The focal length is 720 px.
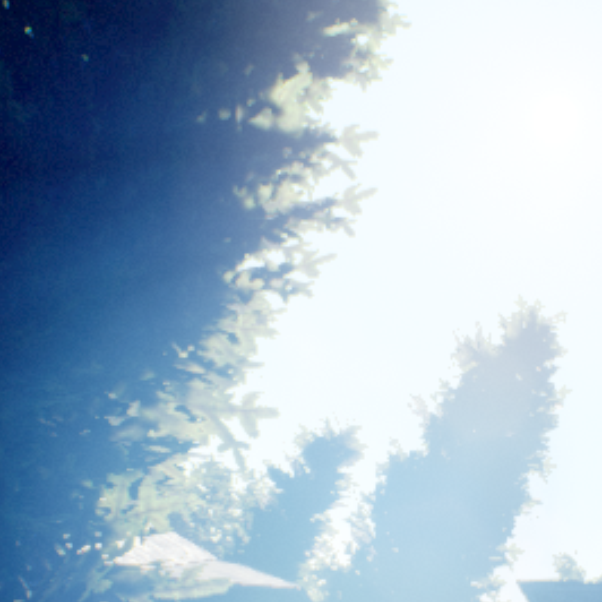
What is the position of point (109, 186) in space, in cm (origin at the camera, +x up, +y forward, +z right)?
(97, 794, -171)

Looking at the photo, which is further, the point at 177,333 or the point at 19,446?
the point at 177,333

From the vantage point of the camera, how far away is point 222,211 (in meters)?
7.68

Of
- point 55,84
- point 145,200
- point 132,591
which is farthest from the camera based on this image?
point 55,84

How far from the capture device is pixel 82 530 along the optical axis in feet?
22.2

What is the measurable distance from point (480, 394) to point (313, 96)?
82.2ft

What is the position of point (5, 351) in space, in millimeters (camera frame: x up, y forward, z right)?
(-556, 7197, -2517)

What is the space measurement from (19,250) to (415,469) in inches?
1035

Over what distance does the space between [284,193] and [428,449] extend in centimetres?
3020

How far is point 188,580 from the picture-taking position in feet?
24.1

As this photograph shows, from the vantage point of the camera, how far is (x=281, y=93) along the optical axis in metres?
9.14

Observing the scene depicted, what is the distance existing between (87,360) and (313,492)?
35934mm

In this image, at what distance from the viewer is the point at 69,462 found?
671cm

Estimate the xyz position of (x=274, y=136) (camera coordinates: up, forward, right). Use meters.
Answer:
(1.74, 9.10, -0.18)

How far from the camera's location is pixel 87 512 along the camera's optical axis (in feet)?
22.0

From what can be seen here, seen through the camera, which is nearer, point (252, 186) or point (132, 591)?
point (132, 591)

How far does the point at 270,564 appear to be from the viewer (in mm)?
38871

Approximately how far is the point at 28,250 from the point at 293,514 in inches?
1412

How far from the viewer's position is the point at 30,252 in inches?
309

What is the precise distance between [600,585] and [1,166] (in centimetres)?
1301

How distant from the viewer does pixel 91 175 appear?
304 inches

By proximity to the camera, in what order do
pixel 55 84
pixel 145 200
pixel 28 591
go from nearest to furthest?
pixel 28 591 → pixel 145 200 → pixel 55 84
